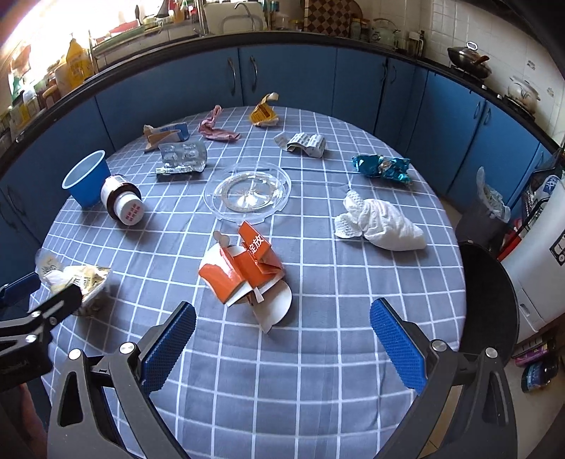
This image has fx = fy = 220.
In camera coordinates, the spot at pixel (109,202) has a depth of 0.174m.
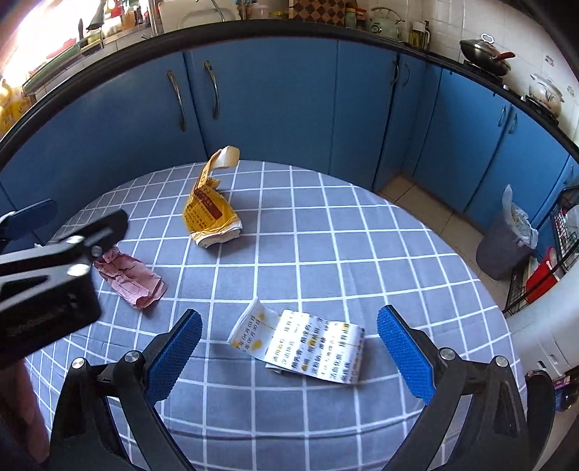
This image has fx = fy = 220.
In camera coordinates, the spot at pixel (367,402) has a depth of 0.092m.
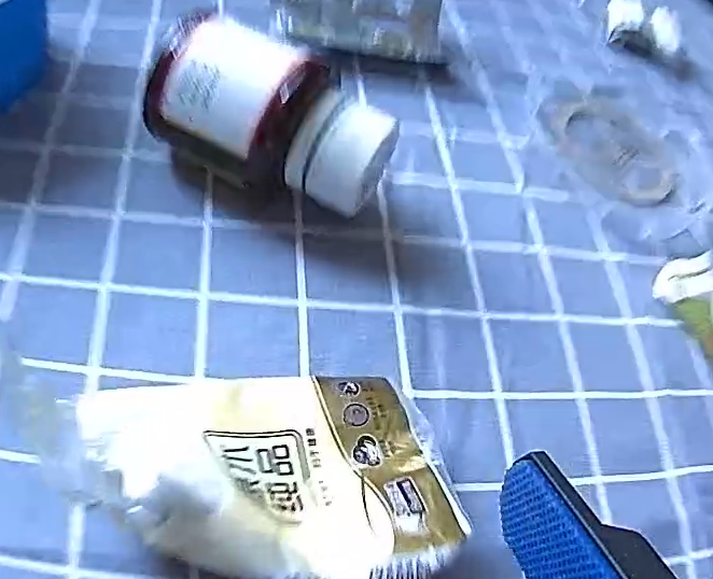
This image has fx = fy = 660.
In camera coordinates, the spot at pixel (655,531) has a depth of 0.166m.
